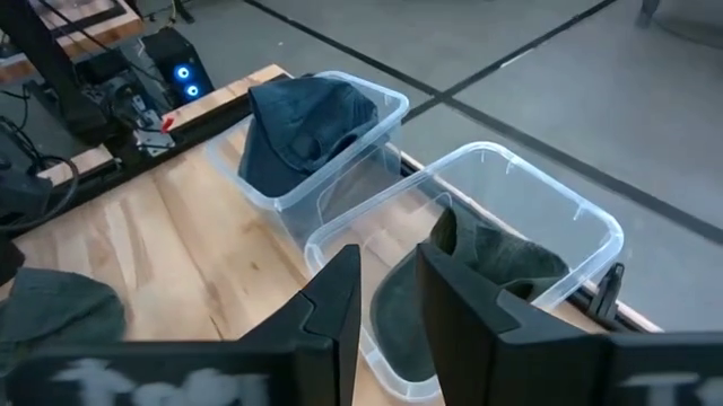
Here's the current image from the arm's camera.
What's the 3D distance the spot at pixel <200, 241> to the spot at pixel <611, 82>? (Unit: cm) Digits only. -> 239.8
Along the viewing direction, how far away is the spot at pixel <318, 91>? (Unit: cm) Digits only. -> 54.4
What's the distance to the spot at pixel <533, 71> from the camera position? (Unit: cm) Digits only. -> 231.7
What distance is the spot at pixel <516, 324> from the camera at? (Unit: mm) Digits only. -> 62
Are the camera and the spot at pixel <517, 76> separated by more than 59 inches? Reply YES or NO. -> YES
